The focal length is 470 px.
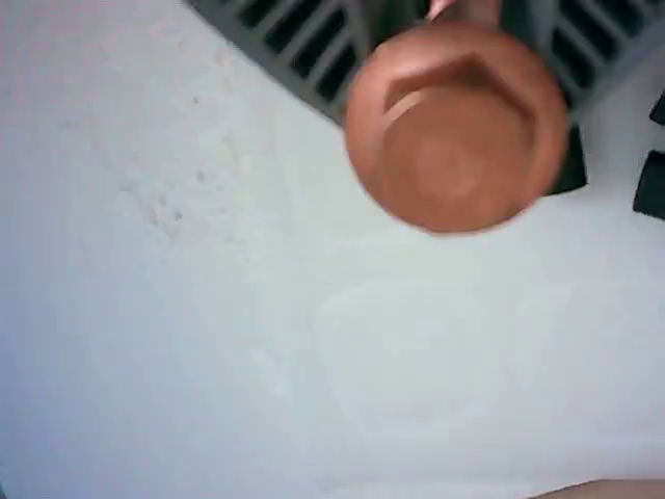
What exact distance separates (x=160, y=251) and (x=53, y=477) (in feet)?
0.41

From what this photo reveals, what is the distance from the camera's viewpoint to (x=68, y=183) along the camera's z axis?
26.6 centimetres

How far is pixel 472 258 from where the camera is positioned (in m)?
0.27

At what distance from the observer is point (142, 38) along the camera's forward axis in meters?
0.28

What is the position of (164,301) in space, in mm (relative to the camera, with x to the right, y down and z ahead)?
(-88, 33, 267)

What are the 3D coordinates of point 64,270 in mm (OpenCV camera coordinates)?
(-139, 15, 257)

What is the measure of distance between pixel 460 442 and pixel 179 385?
0.549 ft

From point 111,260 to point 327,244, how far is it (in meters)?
0.12

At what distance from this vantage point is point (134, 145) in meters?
0.28

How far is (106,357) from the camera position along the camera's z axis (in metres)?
0.25

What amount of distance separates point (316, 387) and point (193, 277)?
9.7cm

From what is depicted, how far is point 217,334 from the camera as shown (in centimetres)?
27.1

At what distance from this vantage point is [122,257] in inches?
10.47

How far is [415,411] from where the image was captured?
0.932 feet

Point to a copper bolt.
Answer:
(457, 125)
